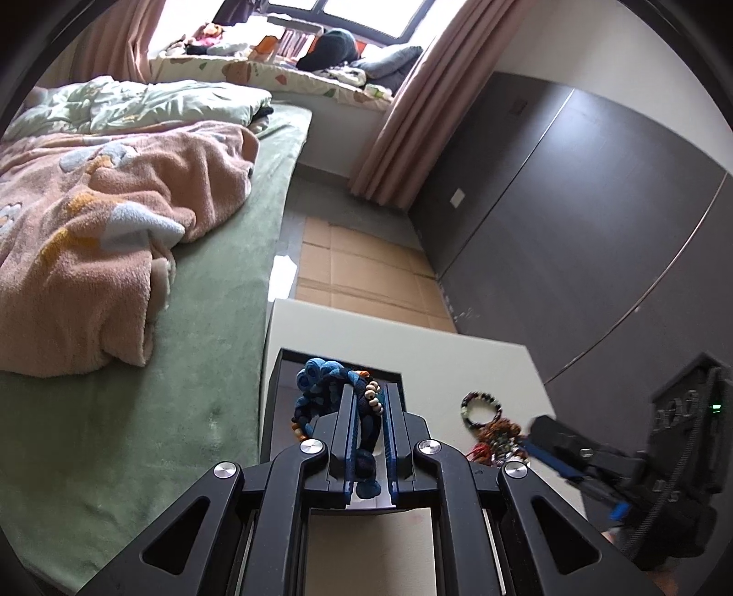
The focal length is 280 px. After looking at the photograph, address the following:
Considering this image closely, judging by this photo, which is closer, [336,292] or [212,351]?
[212,351]

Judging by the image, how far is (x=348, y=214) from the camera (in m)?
1.478

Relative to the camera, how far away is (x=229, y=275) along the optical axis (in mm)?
299

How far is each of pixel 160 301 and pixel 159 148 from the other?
25.7cm

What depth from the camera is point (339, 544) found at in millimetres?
170

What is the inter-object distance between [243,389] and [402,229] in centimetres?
156.0

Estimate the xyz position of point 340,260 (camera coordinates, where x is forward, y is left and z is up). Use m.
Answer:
(1.179, 0.122, 0.249)

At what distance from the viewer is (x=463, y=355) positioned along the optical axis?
38.7 cm

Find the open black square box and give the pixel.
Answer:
(287, 388)

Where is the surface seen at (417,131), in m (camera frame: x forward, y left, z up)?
(1.276, -0.265, 1.016)

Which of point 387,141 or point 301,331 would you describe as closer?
point 301,331

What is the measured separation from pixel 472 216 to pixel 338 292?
726 mm

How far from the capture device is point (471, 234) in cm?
119.6

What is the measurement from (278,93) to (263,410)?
1.632 m

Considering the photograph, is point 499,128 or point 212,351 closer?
point 212,351

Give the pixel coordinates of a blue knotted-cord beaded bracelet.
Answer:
(321,389)

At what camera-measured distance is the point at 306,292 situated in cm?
97.9

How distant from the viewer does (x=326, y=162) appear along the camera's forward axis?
1.526m

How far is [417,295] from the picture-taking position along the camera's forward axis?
1.241 meters
